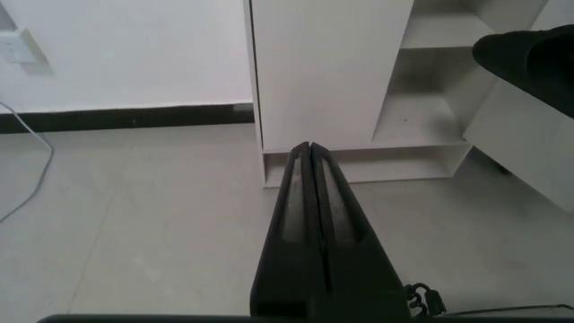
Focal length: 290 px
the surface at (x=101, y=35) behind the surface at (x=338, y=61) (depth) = 211 mm
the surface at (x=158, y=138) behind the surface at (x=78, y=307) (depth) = 311 mm
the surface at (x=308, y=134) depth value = 651 mm
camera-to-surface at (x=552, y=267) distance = 672 mm
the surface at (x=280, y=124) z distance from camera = 622 mm
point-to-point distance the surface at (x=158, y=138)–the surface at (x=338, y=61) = 634 mm
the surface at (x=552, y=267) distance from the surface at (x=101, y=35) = 1226 mm
